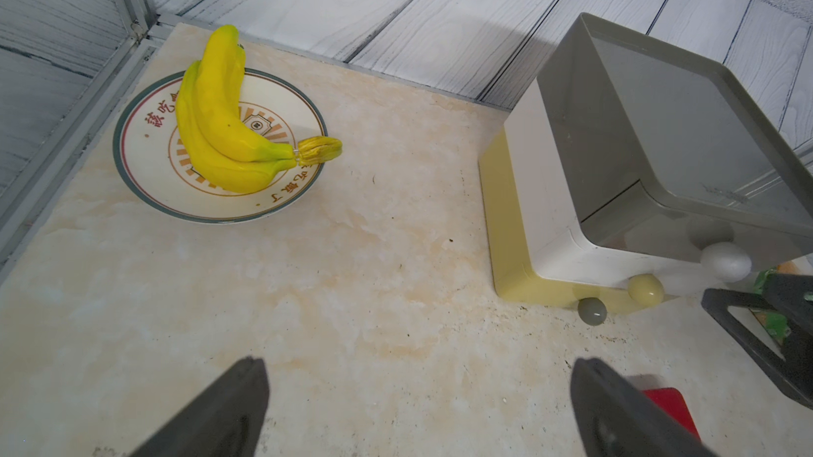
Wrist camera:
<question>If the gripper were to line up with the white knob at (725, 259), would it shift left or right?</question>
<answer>right</answer>
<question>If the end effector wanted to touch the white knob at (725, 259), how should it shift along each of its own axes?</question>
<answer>right by 230 millimeters, down by 68 millimeters and forward by 128 millimeters</answer>
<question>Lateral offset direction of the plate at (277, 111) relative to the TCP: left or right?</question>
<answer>left</answer>
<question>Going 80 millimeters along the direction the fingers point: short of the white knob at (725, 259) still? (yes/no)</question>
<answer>yes</answer>
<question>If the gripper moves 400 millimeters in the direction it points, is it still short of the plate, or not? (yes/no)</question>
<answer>no</answer>
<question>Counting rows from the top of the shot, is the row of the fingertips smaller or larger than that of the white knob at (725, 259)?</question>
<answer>larger</answer>
